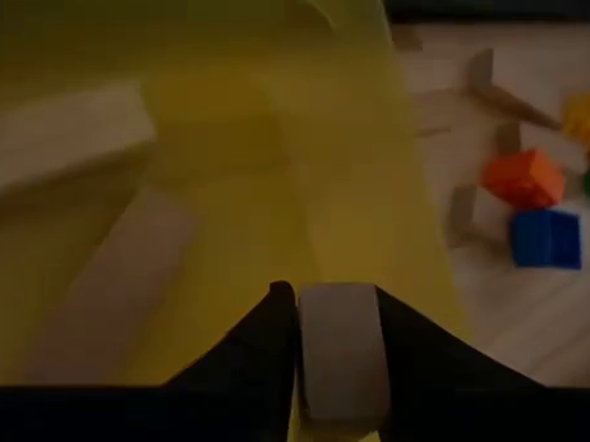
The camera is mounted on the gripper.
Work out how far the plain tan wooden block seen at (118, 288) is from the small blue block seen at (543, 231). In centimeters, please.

Approximately 20.9 centimeters.

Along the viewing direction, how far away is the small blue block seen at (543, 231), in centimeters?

Approximately 21.9 centimeters.

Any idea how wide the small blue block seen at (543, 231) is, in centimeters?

Approximately 3.7 centimeters.

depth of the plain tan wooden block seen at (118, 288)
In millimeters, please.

Approximately 135 millimeters.

